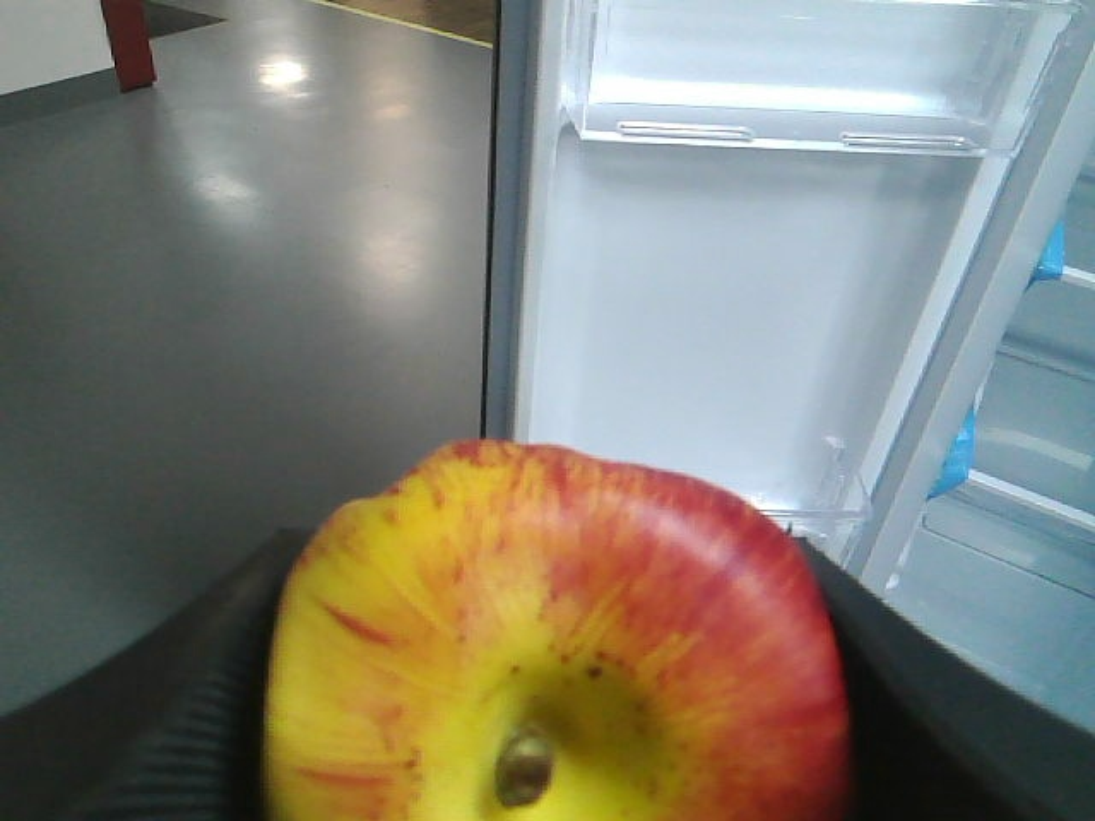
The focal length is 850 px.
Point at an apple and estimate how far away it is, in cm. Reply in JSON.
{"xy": [565, 635], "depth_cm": 8.9}
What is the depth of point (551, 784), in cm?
9.5
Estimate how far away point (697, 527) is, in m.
0.09
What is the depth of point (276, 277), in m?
2.49
